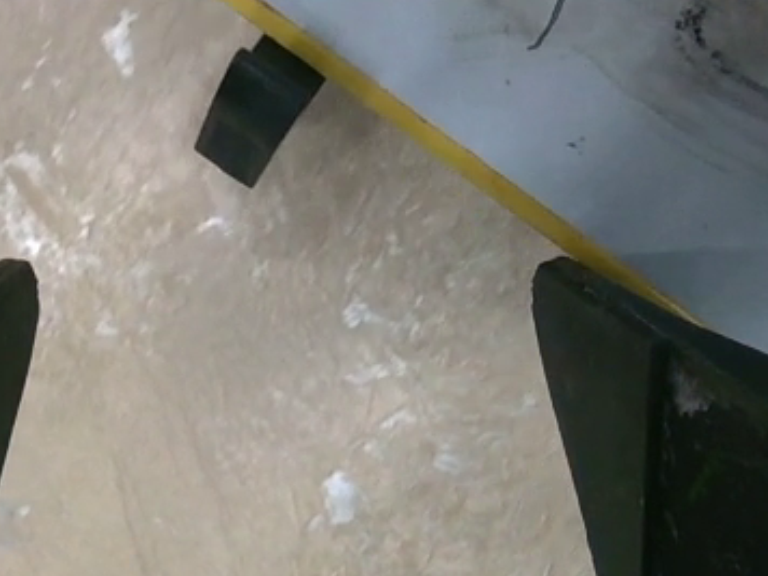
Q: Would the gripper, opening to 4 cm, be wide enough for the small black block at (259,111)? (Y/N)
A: Y
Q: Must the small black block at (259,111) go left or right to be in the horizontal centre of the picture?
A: right
